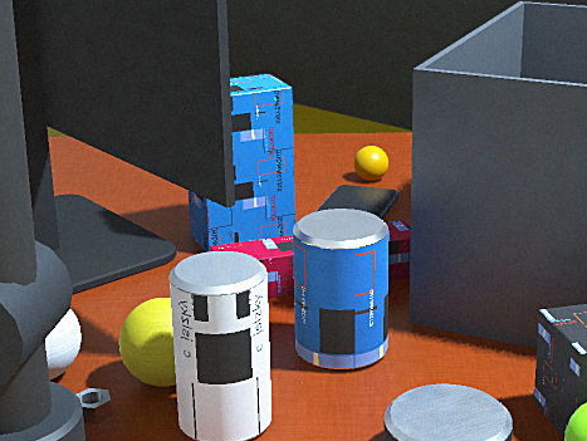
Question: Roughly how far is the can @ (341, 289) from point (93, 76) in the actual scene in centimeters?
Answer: 28.9 centimetres.

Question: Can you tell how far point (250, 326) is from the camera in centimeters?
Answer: 73.9 centimetres.

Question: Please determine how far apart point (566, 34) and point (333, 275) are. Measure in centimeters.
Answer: 41.7 centimetres.

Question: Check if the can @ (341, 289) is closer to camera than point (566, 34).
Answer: Yes.

